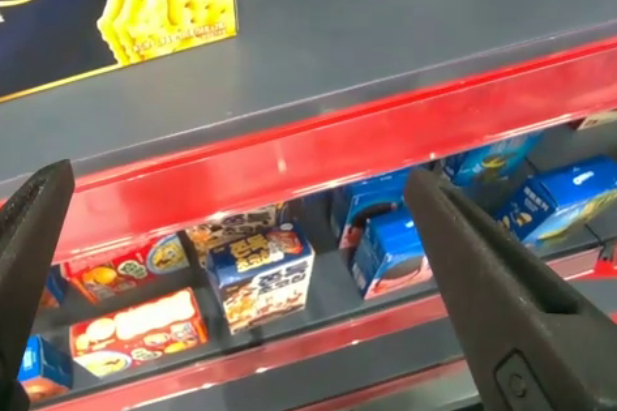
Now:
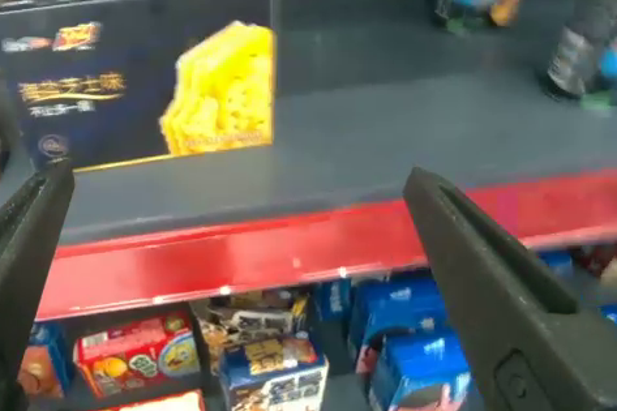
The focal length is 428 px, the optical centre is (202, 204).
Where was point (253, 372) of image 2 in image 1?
[240, 269]
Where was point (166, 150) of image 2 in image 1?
[112, 60]
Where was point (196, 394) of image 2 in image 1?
[187, 292]
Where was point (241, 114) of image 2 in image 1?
[198, 3]
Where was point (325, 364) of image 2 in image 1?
[311, 253]
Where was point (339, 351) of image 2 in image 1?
[323, 230]
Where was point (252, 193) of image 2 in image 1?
[221, 106]
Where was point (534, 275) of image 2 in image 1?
on the gripper
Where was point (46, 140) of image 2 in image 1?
out of view
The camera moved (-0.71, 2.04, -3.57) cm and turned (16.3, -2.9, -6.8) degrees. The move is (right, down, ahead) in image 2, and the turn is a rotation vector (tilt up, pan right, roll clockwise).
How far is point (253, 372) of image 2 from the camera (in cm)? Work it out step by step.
Match in image 1: (240, 269)
Lens distortion: small
With the camera's turn undone = (240, 269) rotated by (-16.3, 2.9, 6.8) degrees = (250, 410)
Shift in y = 410 - 372 = 38 px
Pixels from centre = 410 - 204 = 206 px
Depth = (focal length * move down - pixels from centre * move ahead) / shift = (428 * 2.04 - 206 * (-3.57)) / 38 = (873.12 - (-735.42)) / 38 = 1608.54 / 38 = 42.3 cm
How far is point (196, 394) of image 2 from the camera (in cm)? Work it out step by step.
Match in image 1: (187, 292)
Lens distortion: small
With the camera's turn undone = (187, 292) rotated by (-16.3, 2.9, 6.8) degrees = (189, 429)
Shift in y = 429 - 394 = 35 px
Pixels from centre = 429 - 204 = 225 px
Depth = (focal length * move down - pixels from centre * move ahead) / shift = (428 * 2.04 - 225 * (-3.57)) / 35 = (873.12 - (-803.25)) / 35 = 1676.37 / 35 = 47.9 cm
